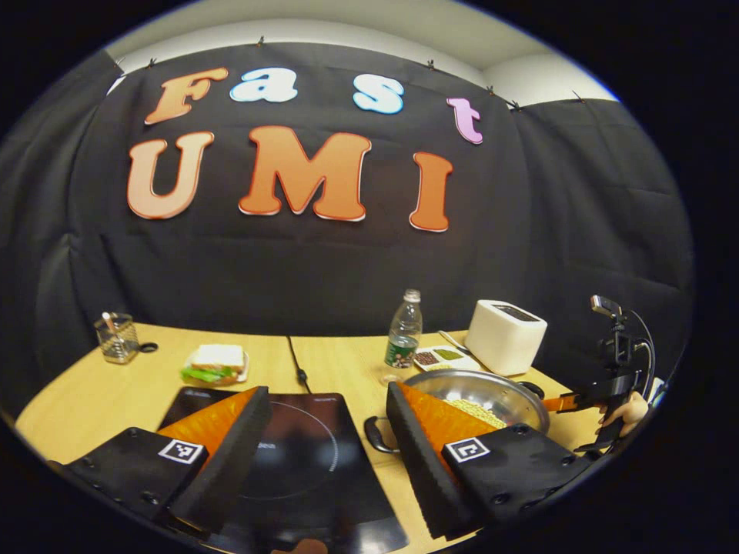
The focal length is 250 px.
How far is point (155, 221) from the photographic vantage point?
0.49 meters

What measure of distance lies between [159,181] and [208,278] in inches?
15.25

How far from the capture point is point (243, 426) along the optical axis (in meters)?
0.08

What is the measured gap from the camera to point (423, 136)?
703 millimetres

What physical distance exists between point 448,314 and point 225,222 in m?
0.82

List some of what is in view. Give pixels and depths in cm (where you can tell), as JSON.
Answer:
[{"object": "sandwich", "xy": [214, 362], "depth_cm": 37.7}, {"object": "glass jar", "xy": [116, 337]}, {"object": "pot", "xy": [485, 382], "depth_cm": 40.7}, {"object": "black induction cooktop", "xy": [307, 453], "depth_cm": 22.8}]

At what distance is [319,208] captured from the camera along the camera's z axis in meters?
0.65

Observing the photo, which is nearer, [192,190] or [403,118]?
[192,190]

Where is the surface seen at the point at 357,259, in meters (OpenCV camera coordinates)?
(-0.034, -0.058, 0.715)

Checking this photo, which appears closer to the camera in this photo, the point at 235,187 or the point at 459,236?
the point at 235,187

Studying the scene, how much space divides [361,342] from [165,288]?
635 mm

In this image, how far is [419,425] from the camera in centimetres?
9.4

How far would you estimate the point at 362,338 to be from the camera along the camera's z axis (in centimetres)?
71.8

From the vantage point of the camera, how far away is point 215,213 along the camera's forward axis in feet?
1.83

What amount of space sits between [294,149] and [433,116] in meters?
0.54

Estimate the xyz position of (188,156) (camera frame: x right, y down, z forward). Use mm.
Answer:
(-505, -413, 483)

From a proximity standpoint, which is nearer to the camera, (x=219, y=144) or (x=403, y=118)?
(x=219, y=144)

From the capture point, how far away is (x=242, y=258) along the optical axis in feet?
2.00
